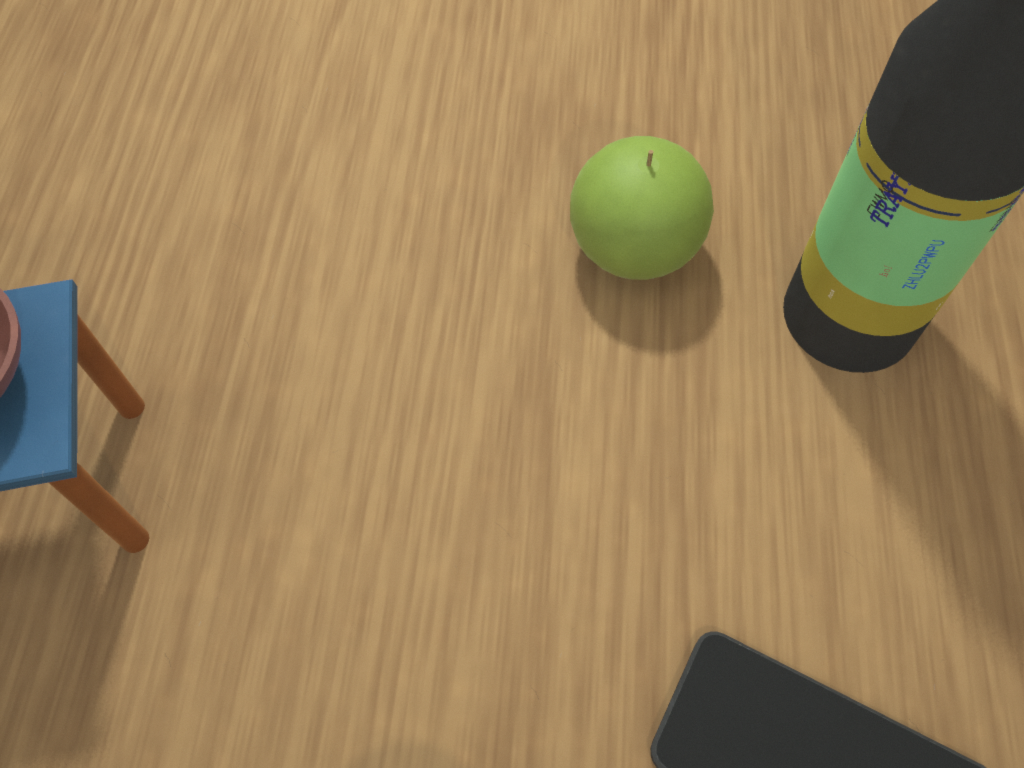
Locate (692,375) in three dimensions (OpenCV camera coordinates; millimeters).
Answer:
(100, -5, 536)

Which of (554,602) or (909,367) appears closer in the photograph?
(554,602)

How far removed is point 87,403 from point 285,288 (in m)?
0.12

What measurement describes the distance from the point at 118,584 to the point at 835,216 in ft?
1.30

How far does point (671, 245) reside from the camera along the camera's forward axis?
0.52m

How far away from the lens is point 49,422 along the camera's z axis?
0.41 m

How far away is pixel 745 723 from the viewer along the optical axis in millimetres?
443

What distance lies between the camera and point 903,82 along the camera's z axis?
0.39 meters

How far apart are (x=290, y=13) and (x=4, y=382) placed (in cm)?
38.5

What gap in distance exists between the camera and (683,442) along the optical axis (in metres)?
0.52

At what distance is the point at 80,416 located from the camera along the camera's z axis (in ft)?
1.73

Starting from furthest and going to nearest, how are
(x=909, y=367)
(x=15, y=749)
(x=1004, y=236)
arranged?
(x=1004, y=236) > (x=909, y=367) > (x=15, y=749)

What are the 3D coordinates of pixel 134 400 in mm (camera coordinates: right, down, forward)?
(-201, 9, 517)

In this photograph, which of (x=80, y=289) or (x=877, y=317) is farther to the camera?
(x=80, y=289)

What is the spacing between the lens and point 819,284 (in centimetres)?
49.9

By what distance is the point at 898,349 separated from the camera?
519 mm

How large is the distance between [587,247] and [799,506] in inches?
7.02

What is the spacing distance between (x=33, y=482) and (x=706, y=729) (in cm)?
31.1

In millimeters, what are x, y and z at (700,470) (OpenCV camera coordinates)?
(99, 46, 510)

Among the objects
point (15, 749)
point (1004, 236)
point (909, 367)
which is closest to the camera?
point (15, 749)

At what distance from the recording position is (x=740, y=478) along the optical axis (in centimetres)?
50.8

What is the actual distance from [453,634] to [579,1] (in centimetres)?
44.6
